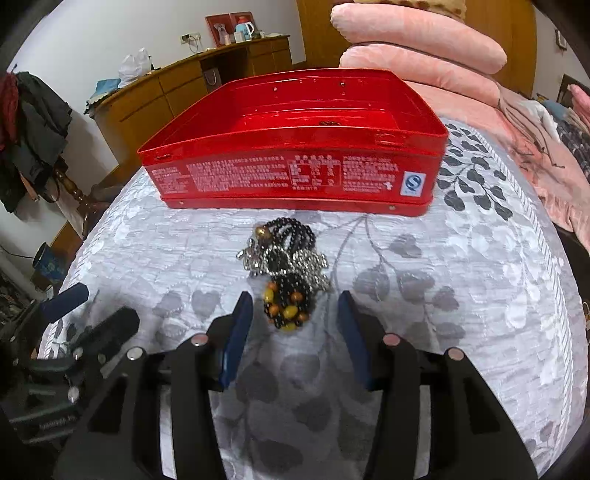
Relative to the camera, is the point at (282, 149) farther off than the point at (138, 194)? nope
Relative to the camera, is the point at (347, 391) farther off than the point at (240, 76)? nope
Relative to the camera, is the point at (400, 170) farther off than the point at (178, 173)? nope
Work out how far the point at (142, 202) is from the camera's viewpoint. 0.220 m
